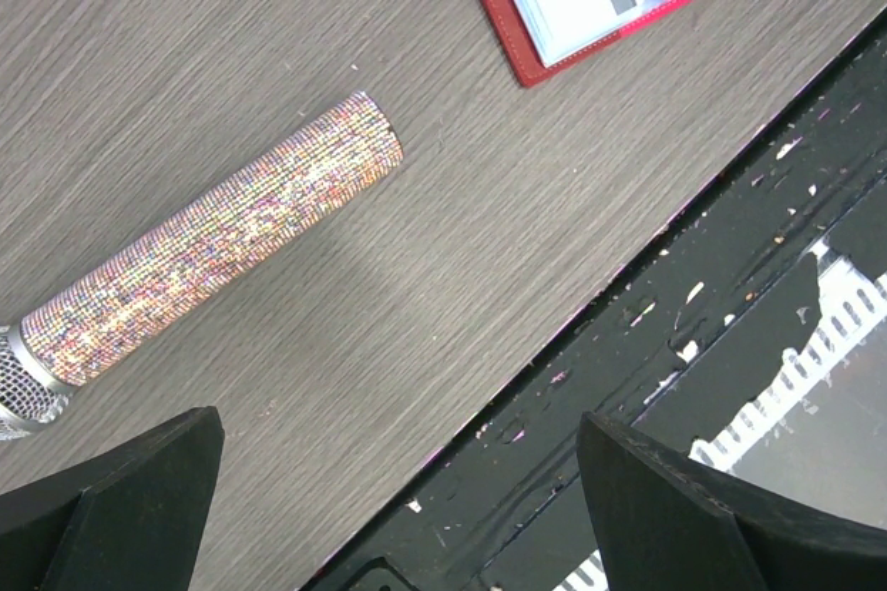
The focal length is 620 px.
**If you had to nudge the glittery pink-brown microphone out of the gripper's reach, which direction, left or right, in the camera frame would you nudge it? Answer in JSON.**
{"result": "left"}

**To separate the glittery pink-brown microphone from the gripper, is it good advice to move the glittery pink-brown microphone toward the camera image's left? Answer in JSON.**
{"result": "yes"}

